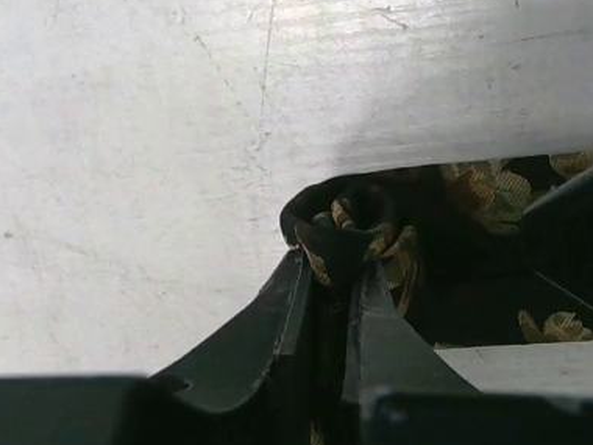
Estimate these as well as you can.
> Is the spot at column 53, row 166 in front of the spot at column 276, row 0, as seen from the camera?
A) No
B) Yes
A
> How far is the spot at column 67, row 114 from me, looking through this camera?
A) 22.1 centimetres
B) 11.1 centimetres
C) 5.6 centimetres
A
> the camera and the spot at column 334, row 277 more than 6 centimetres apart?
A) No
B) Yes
B
